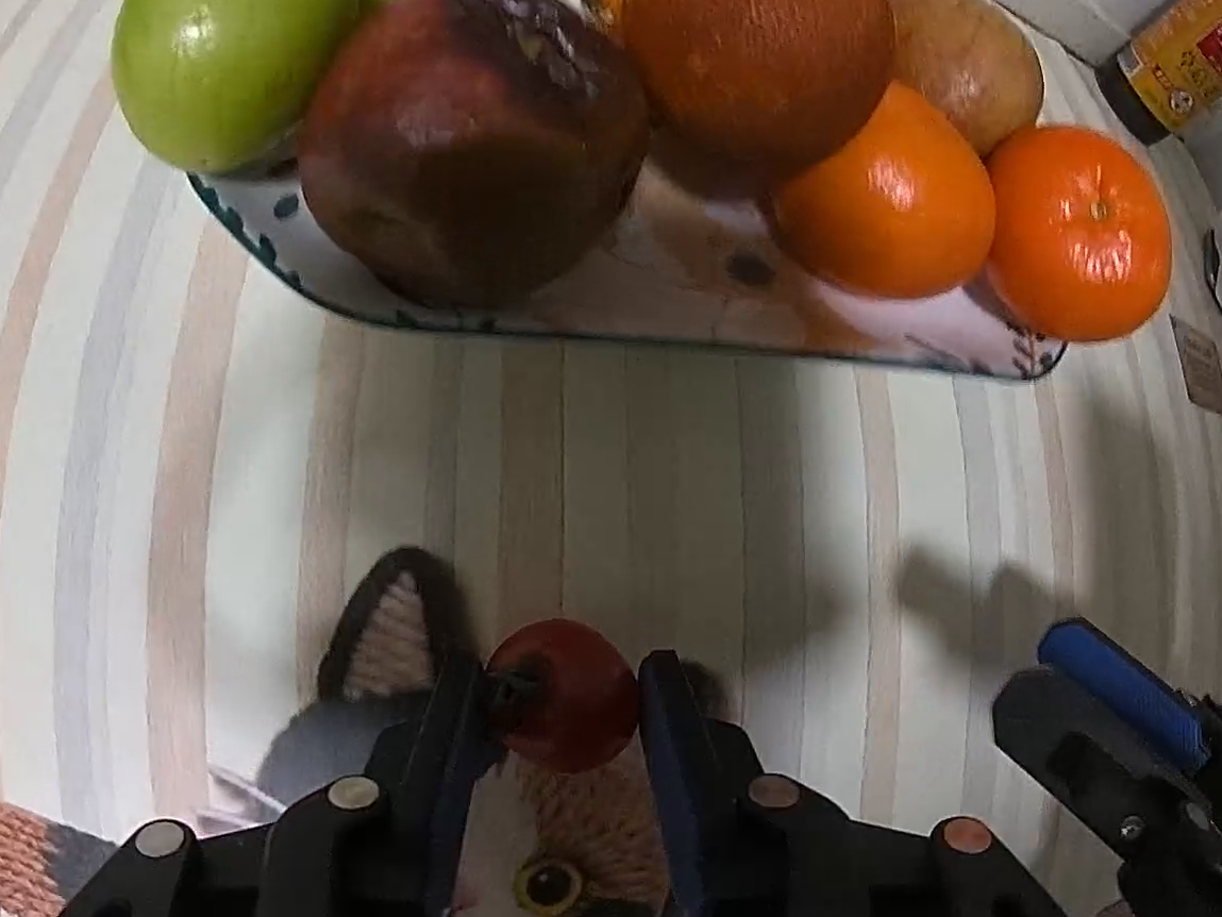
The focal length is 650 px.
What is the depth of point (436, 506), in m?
0.14
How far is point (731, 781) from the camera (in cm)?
8.4
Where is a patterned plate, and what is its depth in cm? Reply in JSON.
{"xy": [659, 335], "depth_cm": 13.1}
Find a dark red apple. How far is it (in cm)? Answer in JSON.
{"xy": [468, 144], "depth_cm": 9.0}
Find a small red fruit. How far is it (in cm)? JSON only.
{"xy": [569, 707], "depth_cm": 11.4}
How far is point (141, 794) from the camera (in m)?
0.12
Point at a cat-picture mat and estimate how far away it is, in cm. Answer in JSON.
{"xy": [553, 904], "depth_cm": 13.3}
